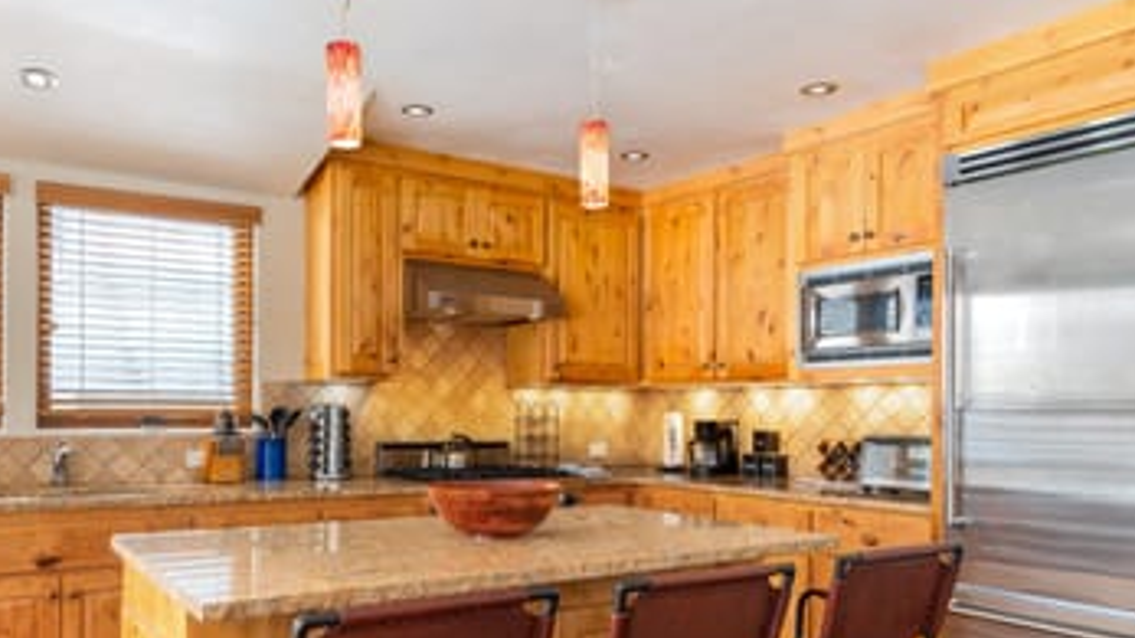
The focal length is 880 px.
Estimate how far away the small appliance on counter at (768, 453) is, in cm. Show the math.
Edges: (764, 429), (764, 481)
Physical size ~ 27.9 cm
Size in the image = 481 - 429 = 52 px
Distance from the camera = focal length * physical size / size in the image = 880 * 27.9 / 52 = 472.2 cm
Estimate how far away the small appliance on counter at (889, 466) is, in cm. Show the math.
Edges: (856, 466), (931, 466)
Physical size ~ 33.0 cm
Size in the image = 931 - 856 = 75 px
Distance from the camera = focal length * physical size / size in the image = 880 * 33.0 / 75 = 387.2 cm
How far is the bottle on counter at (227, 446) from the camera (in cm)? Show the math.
Edges: (226, 409), (225, 484)
Physical size ~ 34.8 cm
Size in the image = sqrt((226 - 225)**2 + (484 - 409)**2) = 75 px
Distance from the camera = focal length * physical size / size in the image = 880 * 34.8 / 75 = 408.3 cm
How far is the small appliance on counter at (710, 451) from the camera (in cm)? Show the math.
Edges: (713, 419), (713, 477)
Physical size ~ 31.7 cm
Size in the image = 477 - 419 = 58 px
Distance from the camera = focal length * physical size / size in the image = 880 * 31.7 / 58 = 481.0 cm
